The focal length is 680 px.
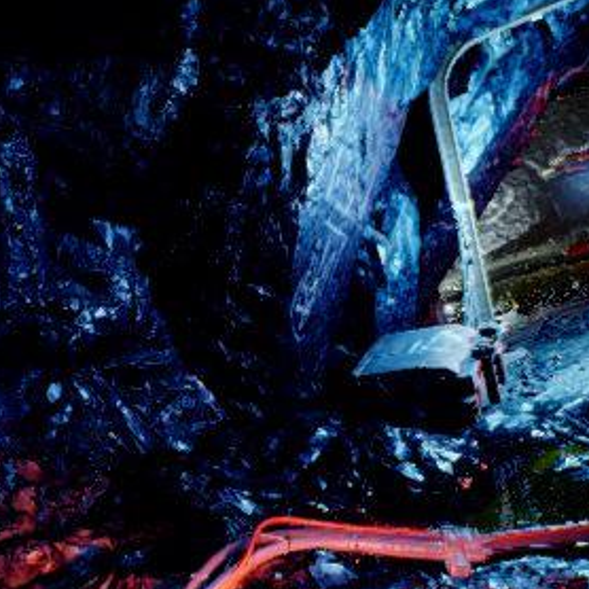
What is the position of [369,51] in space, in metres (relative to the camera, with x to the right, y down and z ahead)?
(0.63, -2.07, 6.22)

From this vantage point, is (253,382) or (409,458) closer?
(409,458)

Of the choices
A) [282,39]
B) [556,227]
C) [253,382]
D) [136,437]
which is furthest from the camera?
[556,227]

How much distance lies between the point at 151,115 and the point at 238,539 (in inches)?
109

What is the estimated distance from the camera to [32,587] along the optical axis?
3065 mm

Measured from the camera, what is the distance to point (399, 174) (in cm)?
820

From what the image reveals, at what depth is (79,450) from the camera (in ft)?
13.3

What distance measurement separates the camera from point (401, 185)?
8.16m

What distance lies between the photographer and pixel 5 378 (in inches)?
155

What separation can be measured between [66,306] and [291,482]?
2261mm

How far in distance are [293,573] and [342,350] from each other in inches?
192

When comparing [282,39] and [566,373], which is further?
[566,373]

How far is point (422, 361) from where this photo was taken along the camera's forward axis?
22.0 feet

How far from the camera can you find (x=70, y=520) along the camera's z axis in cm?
374

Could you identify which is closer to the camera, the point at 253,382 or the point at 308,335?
the point at 253,382

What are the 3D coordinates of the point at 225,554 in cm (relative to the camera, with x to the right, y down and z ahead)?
(-36, 134, 334)

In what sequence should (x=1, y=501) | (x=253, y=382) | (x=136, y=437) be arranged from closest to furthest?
1. (x=1, y=501)
2. (x=136, y=437)
3. (x=253, y=382)

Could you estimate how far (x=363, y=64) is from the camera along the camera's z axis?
6.20 metres

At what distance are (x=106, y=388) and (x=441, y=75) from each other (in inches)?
214

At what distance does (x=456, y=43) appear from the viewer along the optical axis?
8.03 m

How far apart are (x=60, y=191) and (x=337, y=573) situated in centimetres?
297

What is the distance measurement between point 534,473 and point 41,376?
3603 mm

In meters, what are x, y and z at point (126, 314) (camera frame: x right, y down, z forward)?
(-1.30, 0.18, 5.14)
